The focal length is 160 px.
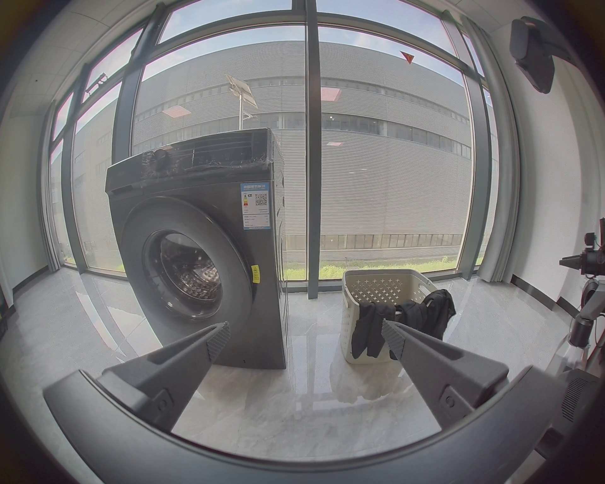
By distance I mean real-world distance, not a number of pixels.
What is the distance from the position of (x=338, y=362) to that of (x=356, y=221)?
83.1cm

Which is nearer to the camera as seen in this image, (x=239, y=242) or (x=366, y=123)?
(x=239, y=242)

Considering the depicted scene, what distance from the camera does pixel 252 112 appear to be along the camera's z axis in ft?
2.691

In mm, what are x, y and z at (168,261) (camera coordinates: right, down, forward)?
(-484, 70, 487)

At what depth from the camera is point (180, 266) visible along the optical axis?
0.499 m

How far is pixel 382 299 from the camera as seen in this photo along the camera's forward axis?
739 millimetres

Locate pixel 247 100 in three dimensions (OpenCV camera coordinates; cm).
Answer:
(-34.3, -88.4, 79.1)

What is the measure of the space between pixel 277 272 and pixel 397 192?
1011mm

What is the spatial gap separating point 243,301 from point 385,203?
3.438 feet

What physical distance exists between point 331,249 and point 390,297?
507 millimetres

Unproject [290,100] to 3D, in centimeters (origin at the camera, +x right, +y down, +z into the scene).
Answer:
(-6.9, -86.5, 80.9)

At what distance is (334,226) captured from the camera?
1.067 meters

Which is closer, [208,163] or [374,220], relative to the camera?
[208,163]

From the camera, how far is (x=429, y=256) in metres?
1.177

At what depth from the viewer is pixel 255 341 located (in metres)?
0.500

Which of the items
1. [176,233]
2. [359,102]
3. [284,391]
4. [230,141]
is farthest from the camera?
[359,102]

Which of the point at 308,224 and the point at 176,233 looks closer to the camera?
the point at 176,233

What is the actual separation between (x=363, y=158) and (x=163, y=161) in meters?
1.025

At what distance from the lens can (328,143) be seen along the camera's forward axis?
0.904 meters

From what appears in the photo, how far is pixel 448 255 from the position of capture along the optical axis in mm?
1188

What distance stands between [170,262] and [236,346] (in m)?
0.387

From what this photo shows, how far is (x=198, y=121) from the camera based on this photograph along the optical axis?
2.663 feet

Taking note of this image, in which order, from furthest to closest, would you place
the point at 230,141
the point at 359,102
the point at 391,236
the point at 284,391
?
the point at 391,236, the point at 359,102, the point at 284,391, the point at 230,141
